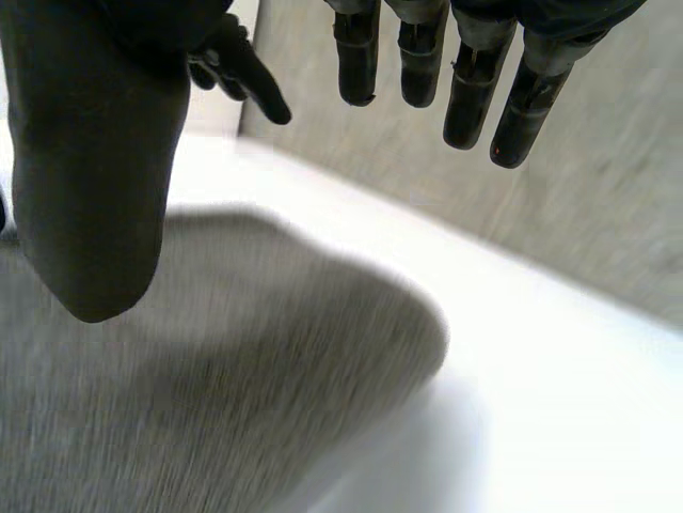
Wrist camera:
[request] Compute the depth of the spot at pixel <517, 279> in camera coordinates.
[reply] ~521 mm
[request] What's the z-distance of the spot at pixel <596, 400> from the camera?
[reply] ~328 mm
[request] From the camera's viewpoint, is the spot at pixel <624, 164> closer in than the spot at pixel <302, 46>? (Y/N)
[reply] Y
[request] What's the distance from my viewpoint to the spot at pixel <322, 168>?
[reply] ~792 mm
